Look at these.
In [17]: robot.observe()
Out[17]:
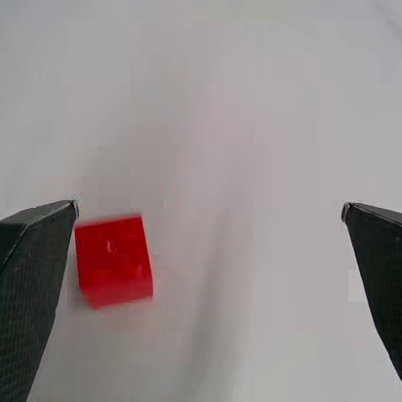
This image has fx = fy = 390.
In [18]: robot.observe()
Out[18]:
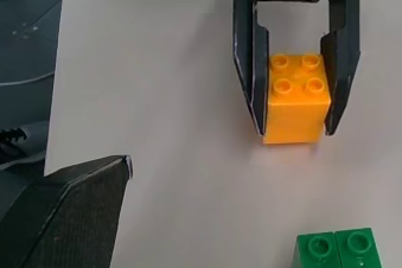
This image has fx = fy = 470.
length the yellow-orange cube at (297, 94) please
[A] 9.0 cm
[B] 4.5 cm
B
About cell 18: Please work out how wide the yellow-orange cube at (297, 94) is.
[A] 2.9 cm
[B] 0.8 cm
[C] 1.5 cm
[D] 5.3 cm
A
